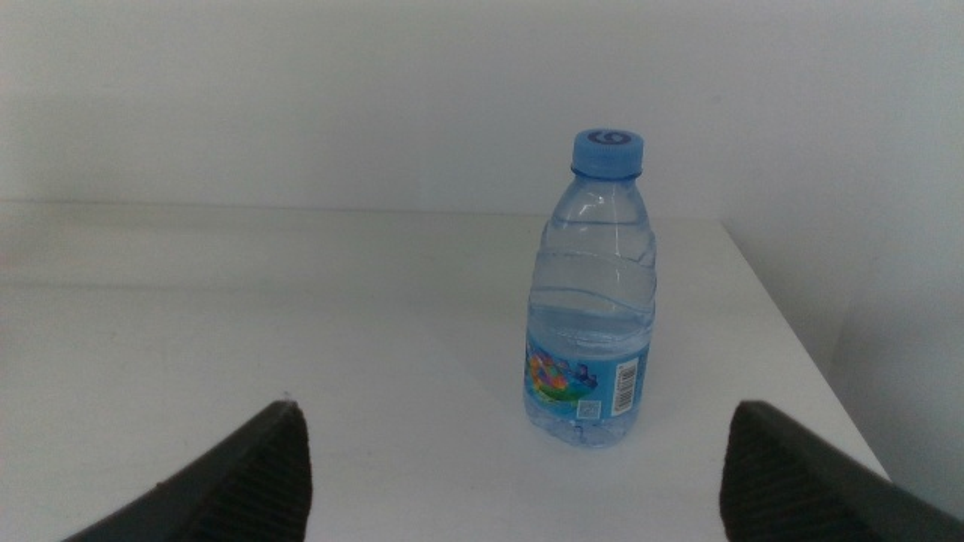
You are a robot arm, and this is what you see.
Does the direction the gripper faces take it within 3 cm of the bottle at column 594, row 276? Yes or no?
No.
